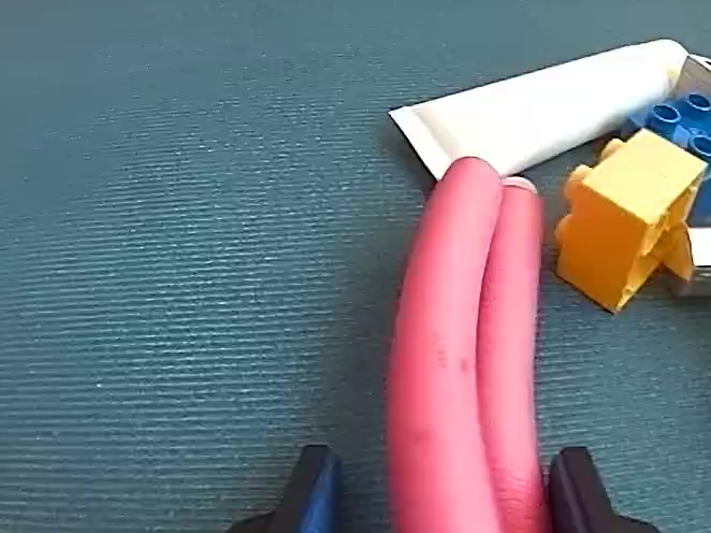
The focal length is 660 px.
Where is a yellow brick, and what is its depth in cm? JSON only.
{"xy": [628, 230], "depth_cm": 14.1}
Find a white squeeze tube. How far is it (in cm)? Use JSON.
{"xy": [542, 106], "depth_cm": 18.6}
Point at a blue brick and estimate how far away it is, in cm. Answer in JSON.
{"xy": [709, 133], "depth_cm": 18.0}
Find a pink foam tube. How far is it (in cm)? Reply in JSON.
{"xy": [456, 337], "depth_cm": 11.6}
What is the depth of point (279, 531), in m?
0.093
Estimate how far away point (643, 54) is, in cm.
19.7
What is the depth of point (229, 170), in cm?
18.4
